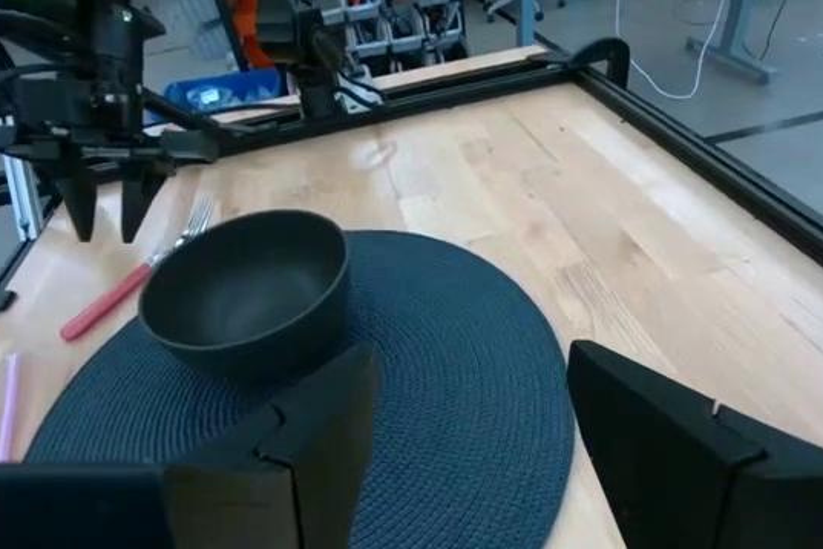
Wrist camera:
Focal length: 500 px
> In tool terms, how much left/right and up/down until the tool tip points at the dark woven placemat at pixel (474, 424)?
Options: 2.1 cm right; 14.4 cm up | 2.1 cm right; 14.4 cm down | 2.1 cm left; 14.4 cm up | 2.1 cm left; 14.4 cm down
2.1 cm right; 14.4 cm down
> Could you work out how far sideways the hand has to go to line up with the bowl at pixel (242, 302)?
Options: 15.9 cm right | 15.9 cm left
15.9 cm left
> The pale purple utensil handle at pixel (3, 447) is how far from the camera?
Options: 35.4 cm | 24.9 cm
35.4 cm
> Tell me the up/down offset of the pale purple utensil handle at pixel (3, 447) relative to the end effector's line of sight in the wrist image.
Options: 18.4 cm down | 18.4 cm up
18.4 cm down
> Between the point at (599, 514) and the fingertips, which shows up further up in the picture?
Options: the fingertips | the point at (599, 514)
the fingertips
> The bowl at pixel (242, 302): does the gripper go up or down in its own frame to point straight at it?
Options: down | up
down
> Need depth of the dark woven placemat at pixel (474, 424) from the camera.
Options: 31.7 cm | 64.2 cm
31.7 cm
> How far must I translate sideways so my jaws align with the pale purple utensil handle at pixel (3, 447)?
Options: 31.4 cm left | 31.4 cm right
31.4 cm left
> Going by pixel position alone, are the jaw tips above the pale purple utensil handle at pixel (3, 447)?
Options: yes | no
yes
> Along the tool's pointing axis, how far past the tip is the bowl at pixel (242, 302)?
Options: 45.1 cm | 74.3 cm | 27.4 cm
27.4 cm
